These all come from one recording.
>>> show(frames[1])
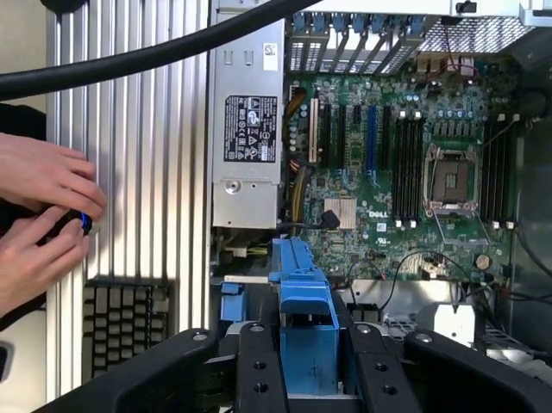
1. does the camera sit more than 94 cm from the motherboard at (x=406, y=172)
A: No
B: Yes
A
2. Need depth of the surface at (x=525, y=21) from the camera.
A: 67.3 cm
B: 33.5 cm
B
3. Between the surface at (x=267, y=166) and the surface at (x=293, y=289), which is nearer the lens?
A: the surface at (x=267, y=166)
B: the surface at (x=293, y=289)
B
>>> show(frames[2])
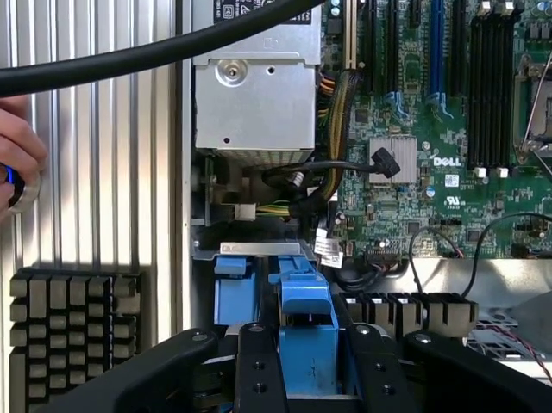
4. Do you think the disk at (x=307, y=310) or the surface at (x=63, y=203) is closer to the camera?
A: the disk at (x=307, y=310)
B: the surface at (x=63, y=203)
A
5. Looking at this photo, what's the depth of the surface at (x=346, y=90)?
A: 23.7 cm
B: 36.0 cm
A
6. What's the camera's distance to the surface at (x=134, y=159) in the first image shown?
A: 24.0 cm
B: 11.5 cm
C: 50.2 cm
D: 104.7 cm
C
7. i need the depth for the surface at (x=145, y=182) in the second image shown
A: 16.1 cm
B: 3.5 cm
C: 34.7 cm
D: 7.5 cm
C
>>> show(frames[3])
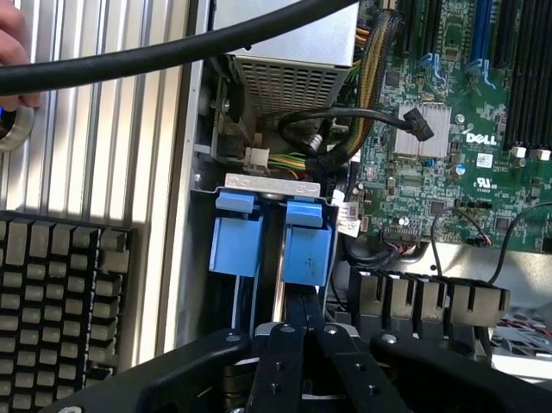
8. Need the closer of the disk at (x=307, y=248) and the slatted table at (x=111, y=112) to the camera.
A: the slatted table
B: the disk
B
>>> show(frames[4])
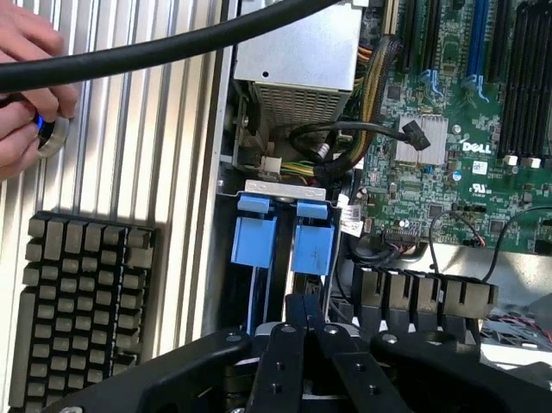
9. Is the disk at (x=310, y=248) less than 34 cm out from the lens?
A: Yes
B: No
A
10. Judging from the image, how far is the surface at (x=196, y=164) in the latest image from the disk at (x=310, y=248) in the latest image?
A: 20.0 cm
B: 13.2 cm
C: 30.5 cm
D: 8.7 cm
A
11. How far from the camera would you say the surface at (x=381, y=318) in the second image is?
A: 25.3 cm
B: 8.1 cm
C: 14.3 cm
A
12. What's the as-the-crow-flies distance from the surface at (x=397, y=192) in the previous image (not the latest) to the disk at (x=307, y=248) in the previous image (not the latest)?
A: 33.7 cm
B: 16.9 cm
B
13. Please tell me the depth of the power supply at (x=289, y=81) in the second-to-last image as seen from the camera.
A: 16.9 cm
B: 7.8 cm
A
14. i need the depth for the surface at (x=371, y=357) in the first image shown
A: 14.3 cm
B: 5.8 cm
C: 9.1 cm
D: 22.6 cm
C
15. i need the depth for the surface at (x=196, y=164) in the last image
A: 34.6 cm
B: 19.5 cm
A
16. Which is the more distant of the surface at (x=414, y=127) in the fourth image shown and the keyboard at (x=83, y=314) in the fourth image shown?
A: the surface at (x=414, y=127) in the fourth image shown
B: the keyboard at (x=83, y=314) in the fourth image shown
B
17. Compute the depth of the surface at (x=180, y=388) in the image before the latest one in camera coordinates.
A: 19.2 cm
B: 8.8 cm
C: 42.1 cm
B
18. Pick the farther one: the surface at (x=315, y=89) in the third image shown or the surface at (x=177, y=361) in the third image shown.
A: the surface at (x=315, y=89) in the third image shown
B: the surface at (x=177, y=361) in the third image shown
A
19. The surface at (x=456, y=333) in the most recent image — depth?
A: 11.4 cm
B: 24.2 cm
B
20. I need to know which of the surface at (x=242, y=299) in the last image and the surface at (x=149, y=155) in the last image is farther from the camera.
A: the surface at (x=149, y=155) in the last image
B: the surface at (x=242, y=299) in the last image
A
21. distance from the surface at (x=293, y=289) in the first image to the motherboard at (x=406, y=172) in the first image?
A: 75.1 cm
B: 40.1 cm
B
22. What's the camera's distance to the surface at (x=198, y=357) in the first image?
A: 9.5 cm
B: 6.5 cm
A
